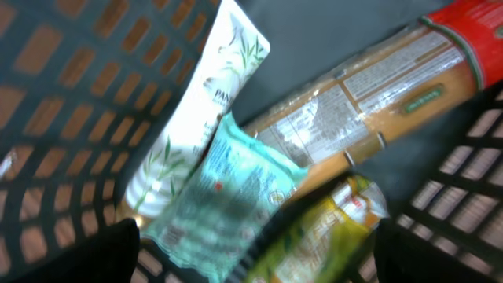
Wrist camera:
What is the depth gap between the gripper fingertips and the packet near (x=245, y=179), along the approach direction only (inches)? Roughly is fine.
Approx. 4 inches.

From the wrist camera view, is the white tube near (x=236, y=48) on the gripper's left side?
yes

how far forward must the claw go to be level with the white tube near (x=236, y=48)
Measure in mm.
Around 144 millimeters to go.

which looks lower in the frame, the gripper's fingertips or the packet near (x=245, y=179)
In the frame, the gripper's fingertips appear lower than the packet near (x=245, y=179).

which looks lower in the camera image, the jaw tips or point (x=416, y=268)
Point (x=416, y=268) is lower in the camera image.

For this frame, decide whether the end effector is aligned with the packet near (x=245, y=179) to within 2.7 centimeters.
no

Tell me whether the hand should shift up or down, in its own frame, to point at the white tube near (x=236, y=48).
It's up.

